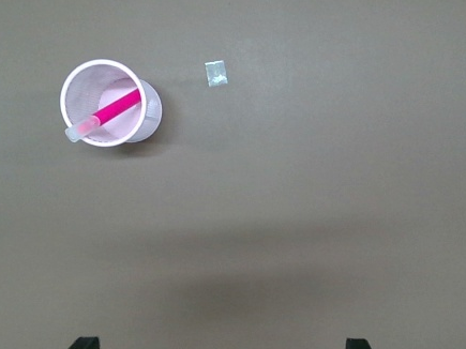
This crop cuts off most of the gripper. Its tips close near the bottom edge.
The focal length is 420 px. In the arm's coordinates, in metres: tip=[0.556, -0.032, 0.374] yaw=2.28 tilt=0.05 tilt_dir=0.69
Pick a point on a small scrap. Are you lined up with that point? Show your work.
Small scrap: pixel (215, 73)
Where the gripper would land: (243, 198)
Gap right in the picture ~ -0.030 m
Gap up in the picture ~ 0.160 m
Picture right, in the arm's axes = (cos(yaw), sin(yaw)) = (cos(2.28), sin(2.28)) = (-0.651, 0.759)
Picture up, in the arm's axes = (-sin(yaw), cos(yaw)) = (-0.759, -0.651)
Move = gap right * picture right + gap up * picture up = -0.030 * (-0.651, 0.759) + 0.160 * (-0.759, -0.651) = (-0.102, -0.127) m
Target = tip + move = (0.556, -0.032) + (-0.102, -0.127) = (0.454, -0.159) m
Distance to move = sqrt((-0.102)**2 + (-0.127)**2) = 0.163 m
Lined up (within 0.02 m)? 0.163 >= 0.02, so no
